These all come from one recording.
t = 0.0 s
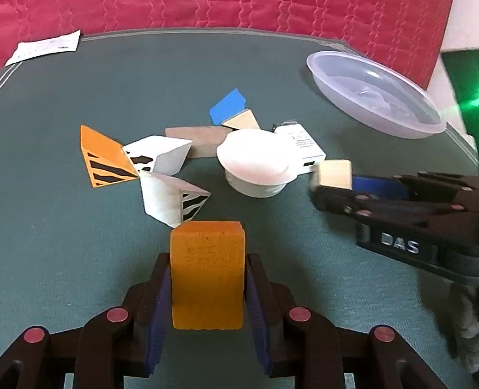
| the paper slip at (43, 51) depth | 14.8 inches |
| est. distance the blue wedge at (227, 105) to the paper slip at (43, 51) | 15.4 inches |
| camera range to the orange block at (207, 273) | 4.1 inches |
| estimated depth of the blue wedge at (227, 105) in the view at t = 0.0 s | 10.6 inches |
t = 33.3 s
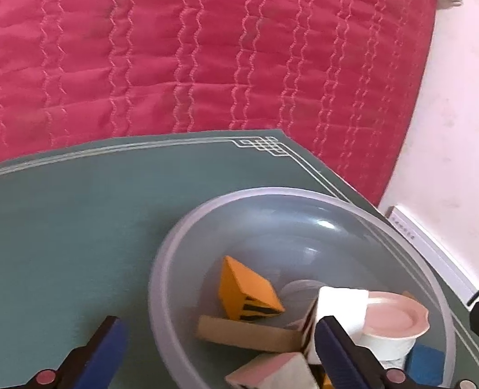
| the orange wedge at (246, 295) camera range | 5.8 inches |
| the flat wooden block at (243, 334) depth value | 5.3 inches |
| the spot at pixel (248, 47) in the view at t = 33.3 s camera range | 16.4 inches |
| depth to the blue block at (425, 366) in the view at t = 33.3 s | 4.9 inches |
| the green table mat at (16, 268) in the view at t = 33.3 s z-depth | 6.7 inches |
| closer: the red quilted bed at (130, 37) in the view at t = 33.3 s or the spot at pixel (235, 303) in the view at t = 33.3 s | the spot at pixel (235, 303) in the view at t = 33.3 s |
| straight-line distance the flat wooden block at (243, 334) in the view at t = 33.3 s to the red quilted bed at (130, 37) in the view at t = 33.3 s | 15.3 inches |
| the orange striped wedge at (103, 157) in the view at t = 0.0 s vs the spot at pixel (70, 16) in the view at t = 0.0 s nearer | the orange striped wedge at (103, 157) in the view at t = 0.0 s |
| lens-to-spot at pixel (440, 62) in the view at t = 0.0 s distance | 30.4 inches |
